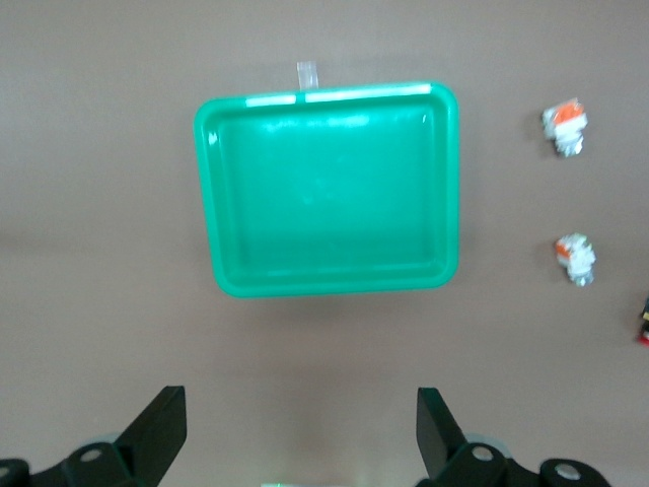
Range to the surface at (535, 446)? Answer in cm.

Roughly 64.3 centimetres from the viewpoint.

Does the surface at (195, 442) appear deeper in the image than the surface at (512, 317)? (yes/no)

yes

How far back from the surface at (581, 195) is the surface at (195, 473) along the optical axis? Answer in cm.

15.7 centimetres farther.

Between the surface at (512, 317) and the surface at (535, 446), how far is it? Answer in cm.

approx 24.3 centimetres

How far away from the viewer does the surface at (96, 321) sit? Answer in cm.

The depth is 61.5 centimetres.

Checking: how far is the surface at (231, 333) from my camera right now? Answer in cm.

About 61.1 centimetres.

